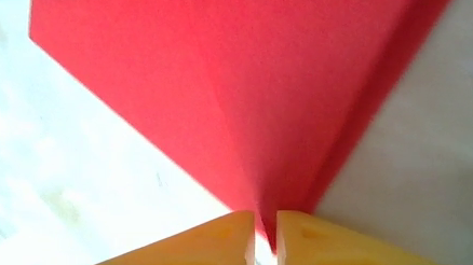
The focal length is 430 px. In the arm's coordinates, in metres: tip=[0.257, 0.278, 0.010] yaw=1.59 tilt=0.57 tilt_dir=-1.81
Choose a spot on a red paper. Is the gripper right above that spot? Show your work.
Red paper: at (246, 17)
Where the gripper would land: (272, 225)
Error right in the image: about -0.005 m
Error up in the image: about 0.047 m
Image right, in the arm's axes = (cos(yaw), sin(yaw)) = (cos(1.59), sin(1.59)) = (-0.019, 1.000)
Image up, in the arm's axes = (-sin(yaw), cos(yaw)) = (-1.000, -0.019)
Move = error right * image right + error up * image up = -0.005 * (-0.019, 1.000) + 0.047 * (-1.000, -0.019) = (-0.047, -0.006) m
New position = tip + move = (0.257, 0.278) + (-0.047, -0.006) = (0.210, 0.272) m
Length of the move = sqrt((-0.047)^2 + (-0.006)^2) = 0.047 m
Lined up (within 0.02 m)? 0.047 >= 0.02, so no
